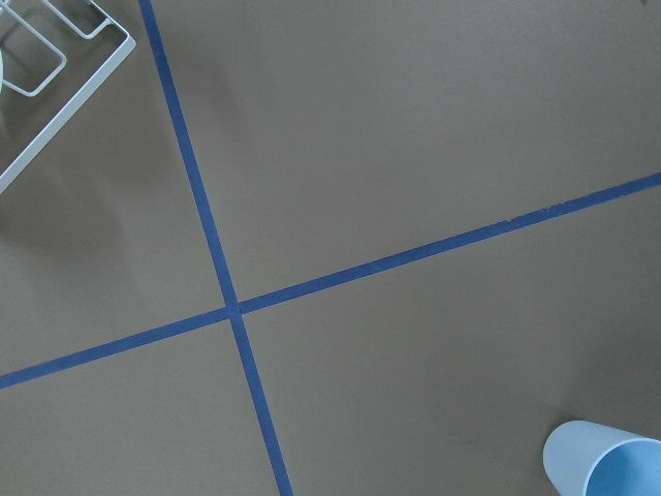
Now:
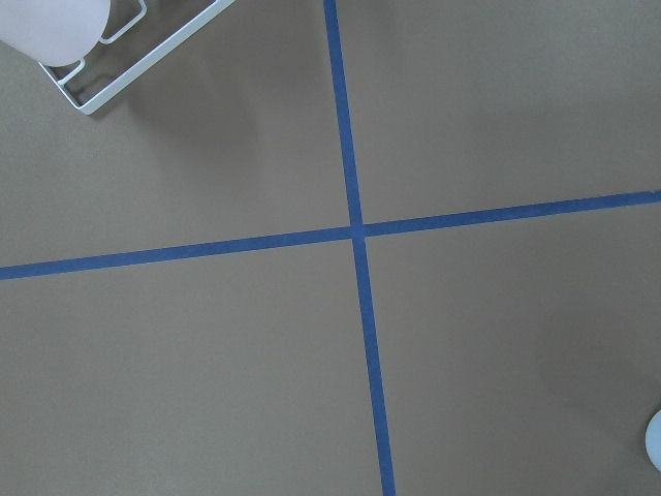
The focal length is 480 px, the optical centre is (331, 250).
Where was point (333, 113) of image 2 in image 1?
[191, 199]
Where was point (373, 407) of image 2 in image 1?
[277, 481]
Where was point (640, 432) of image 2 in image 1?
[538, 457]
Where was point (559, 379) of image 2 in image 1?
[452, 419]
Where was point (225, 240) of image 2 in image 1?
[106, 342]
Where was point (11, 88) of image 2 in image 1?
out of view
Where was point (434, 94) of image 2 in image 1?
[285, 165]
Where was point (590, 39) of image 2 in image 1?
[424, 87]
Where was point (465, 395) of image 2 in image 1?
[364, 452]
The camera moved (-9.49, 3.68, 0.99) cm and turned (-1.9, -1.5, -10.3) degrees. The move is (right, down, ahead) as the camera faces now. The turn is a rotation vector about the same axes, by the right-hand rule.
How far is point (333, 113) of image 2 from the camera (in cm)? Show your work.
In image 1: (191, 199)
Lens distortion: small
Corrected for the turn = (191, 199) rotated by (1.9, 1.5, 10.3) degrees = (217, 160)
Disparity in x = 217 - 333 = -116 px
Pixels from centre = 217 - 331 = -114 px
Depth = (focal length × move right - pixels from centre × move ahead) / disparity = (480 × (-9.49) - (-114) × 0.99) / (-116) = (-4555.2 - (-112.86)) / (-116) = -4442.34 / (-116) = 38.3 cm
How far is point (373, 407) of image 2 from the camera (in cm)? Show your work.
In image 1: (277, 481)
Lens distortion: small
Corrected for the turn = (277, 481) rotated by (1.9, 1.5, 10.3) degrees = (252, 449)
Disparity in x = 252 - 373 = -121 px
Pixels from centre = 252 - 331 = -79 px
Depth = (focal length × move right - pixels from centre × move ahead) / disparity = (480 × (-9.49) - (-79) × 0.99) / (-121) = (-4555.2 - (-78.21)) / (-121) = -4476.99 / (-121) = 37.0 cm
